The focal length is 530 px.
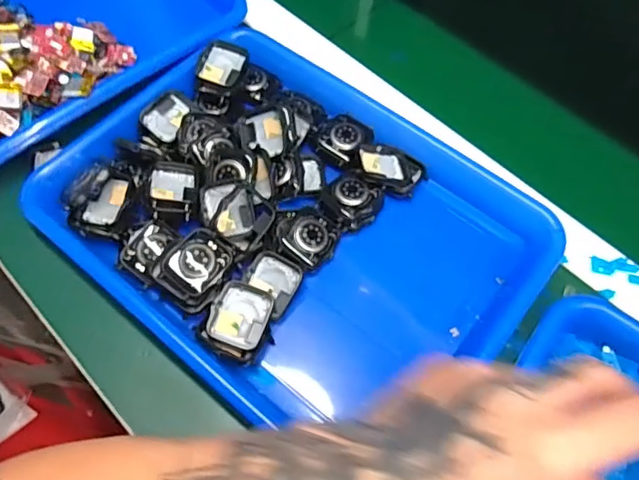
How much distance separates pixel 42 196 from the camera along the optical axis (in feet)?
1.26

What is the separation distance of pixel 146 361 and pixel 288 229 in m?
0.14

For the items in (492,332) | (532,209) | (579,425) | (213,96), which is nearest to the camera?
(579,425)

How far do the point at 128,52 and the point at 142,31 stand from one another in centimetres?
18.5

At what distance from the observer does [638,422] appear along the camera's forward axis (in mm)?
218

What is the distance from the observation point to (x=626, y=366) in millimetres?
365

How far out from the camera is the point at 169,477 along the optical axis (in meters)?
0.24

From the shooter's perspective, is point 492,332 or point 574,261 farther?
point 574,261

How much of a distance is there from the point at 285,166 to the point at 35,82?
215mm

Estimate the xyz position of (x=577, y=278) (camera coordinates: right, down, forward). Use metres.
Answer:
(0.190, 0.028, 0.401)

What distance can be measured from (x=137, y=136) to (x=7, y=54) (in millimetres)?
119

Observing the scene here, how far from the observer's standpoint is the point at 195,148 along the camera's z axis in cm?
40.0

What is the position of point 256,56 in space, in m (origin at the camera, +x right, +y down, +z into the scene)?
(-0.055, -0.158, 0.457)

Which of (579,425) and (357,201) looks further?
(357,201)

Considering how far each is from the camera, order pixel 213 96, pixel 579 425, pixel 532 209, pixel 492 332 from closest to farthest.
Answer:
pixel 579 425
pixel 492 332
pixel 532 209
pixel 213 96

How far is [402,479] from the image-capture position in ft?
0.70

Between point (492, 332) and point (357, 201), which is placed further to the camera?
point (357, 201)

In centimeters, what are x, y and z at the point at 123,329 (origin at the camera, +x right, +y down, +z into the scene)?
(-13.9, 6.4, 37.3)

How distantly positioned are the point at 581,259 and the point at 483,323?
10.3 centimetres

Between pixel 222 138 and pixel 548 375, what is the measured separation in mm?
282

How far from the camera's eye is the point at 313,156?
1.402 ft

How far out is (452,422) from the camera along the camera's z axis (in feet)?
0.70

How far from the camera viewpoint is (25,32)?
16.97 inches
